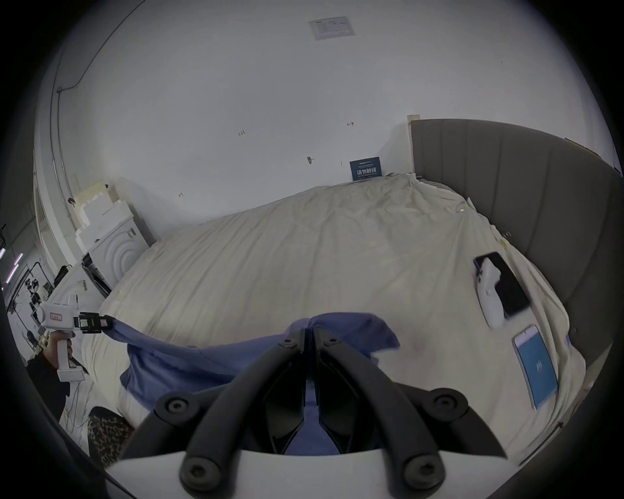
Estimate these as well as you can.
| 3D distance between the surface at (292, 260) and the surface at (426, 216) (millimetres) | 422 |
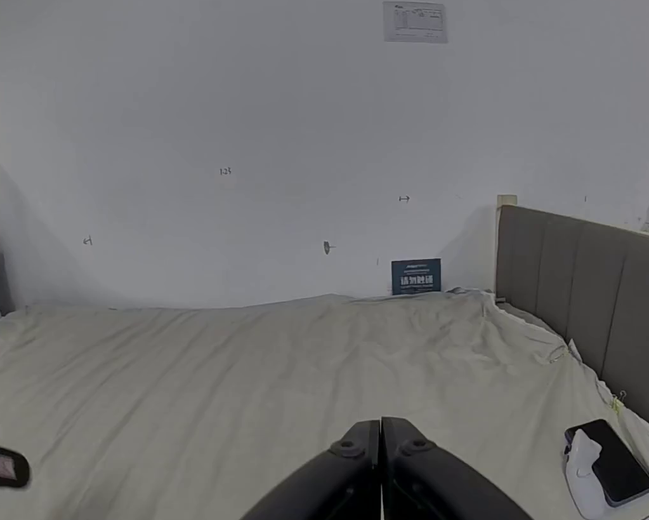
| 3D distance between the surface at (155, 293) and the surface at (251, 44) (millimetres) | 963 |
